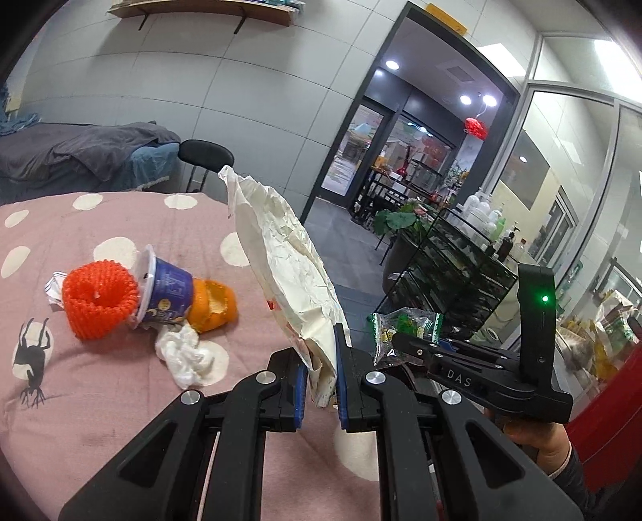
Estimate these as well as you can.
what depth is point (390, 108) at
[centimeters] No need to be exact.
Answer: Around 364 cm.
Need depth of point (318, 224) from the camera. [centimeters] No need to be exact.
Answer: Point (318, 224) sits about 327 cm away.
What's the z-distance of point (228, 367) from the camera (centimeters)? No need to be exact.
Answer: Estimated at 22 cm.
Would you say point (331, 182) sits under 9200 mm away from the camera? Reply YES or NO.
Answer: YES
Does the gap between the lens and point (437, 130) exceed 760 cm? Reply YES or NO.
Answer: NO
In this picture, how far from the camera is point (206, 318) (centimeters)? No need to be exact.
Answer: Somewhere near 25 cm.
